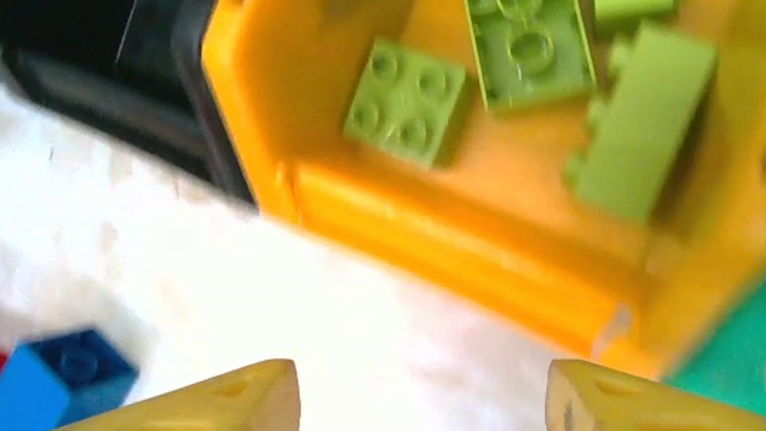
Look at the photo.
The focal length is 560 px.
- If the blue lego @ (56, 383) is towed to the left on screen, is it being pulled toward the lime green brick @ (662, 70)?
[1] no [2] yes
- 1
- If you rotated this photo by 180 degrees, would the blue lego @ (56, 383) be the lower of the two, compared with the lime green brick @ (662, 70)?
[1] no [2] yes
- 1
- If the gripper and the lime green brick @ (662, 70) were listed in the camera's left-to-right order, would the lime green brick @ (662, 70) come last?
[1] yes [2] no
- 1
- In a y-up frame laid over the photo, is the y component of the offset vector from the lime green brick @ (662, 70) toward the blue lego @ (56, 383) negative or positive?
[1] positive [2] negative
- 2
